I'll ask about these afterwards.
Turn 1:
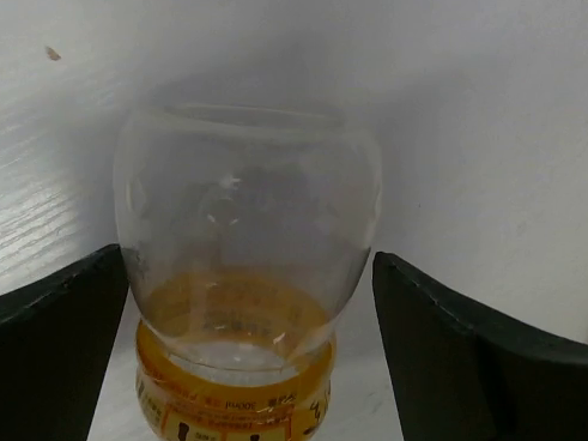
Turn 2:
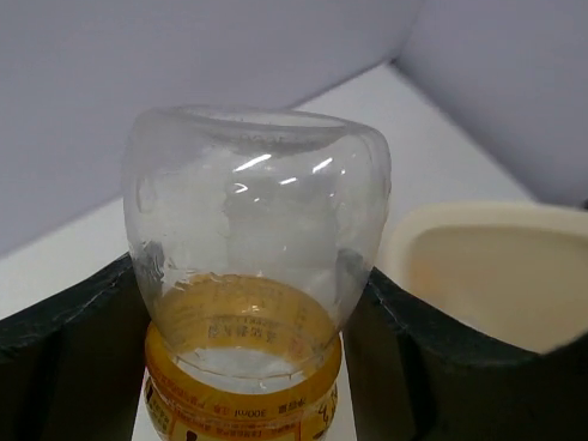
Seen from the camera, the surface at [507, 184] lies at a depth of seventy-three centimetres.
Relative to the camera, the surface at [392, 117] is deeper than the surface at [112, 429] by sixty-four centimetres.
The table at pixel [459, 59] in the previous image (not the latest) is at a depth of sixteen centimetres.
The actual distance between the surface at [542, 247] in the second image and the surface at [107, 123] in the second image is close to thirty-nine centimetres.
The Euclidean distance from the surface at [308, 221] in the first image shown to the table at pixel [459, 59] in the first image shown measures seven centimetres.
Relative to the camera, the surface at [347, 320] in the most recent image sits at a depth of thirteen centimetres.
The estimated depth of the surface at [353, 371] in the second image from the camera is thirteen centimetres.
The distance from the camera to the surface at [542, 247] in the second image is thirty-six centimetres.
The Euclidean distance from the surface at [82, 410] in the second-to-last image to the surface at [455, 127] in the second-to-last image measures fourteen centimetres.
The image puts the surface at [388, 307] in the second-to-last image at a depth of thirteen centimetres.
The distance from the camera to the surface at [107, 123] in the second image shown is forty-four centimetres.
